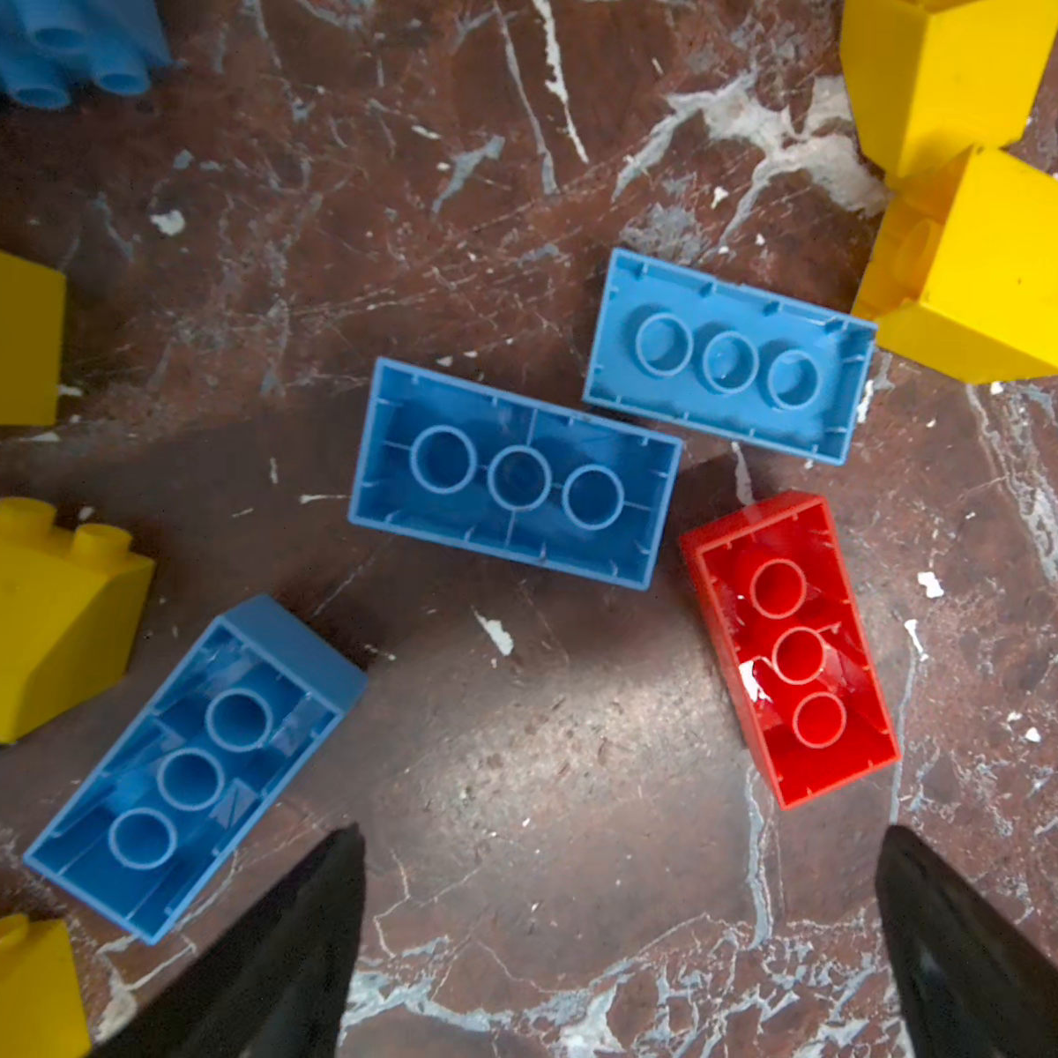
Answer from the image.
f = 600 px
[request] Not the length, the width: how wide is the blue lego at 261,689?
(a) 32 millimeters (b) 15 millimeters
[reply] (a)
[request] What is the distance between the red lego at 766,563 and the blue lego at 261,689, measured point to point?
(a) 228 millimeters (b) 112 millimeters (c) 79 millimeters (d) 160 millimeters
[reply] (b)
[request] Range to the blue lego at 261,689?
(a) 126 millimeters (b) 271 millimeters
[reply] (a)
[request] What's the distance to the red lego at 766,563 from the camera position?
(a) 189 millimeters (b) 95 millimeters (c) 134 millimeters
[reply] (c)
